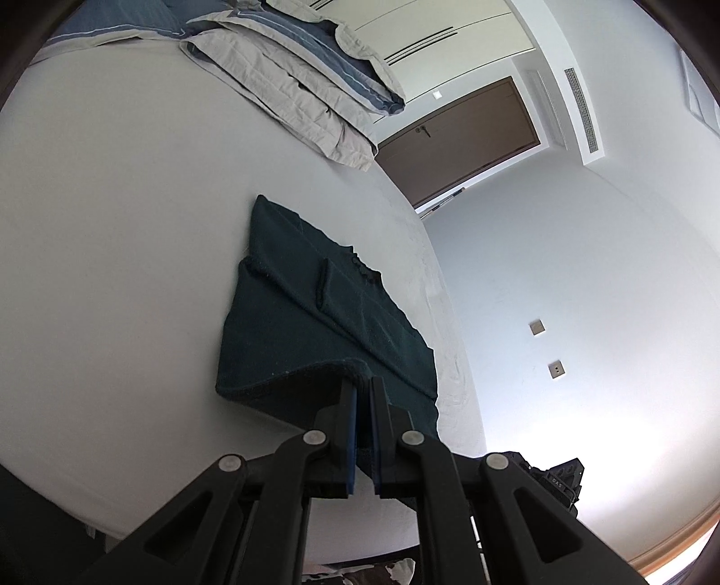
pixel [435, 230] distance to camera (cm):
271
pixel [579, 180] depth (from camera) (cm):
170
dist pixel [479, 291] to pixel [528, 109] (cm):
216
